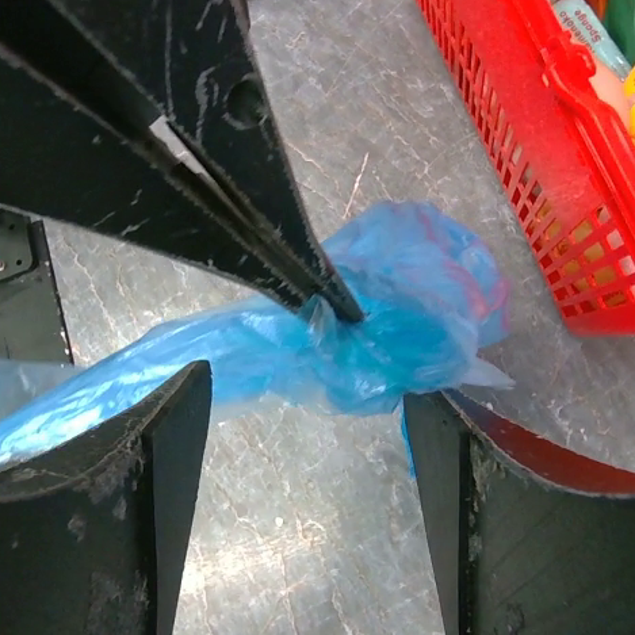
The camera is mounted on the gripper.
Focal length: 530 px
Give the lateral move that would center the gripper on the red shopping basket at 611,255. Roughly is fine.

17 centimeters right, more or less.

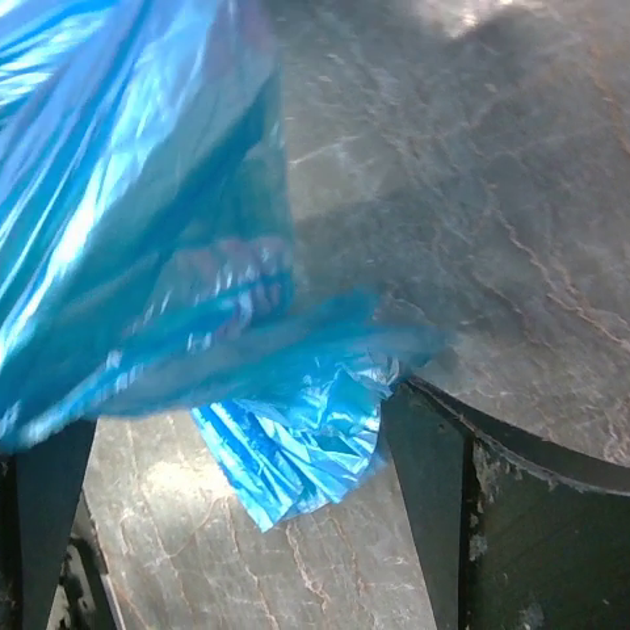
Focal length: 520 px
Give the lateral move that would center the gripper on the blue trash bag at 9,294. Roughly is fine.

4 centimeters left, more or less.

